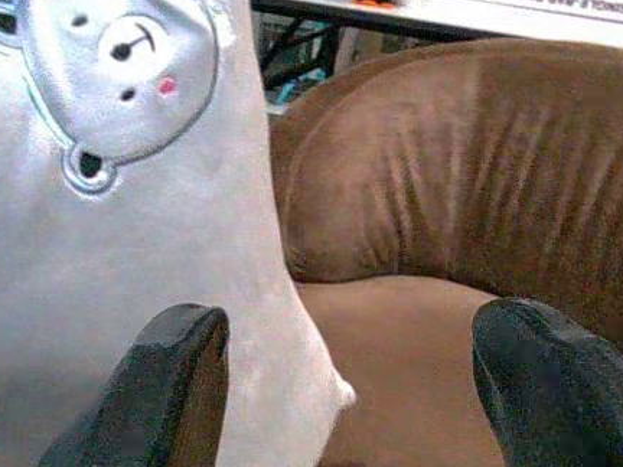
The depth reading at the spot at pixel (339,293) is 87.4 cm.
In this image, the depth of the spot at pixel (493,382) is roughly 9.6 cm.
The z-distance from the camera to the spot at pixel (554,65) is 87.6 cm.
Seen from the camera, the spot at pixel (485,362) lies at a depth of 10.0 cm.
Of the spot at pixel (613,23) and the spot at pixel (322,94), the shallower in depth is the spot at pixel (322,94).
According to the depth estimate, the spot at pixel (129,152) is 24.1 cm from the camera.
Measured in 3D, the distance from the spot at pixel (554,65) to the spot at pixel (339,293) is 46.5 cm.
